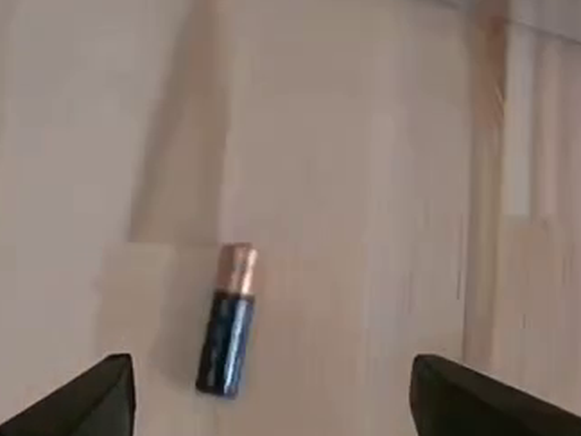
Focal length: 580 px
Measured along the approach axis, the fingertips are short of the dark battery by 81 millimetres.
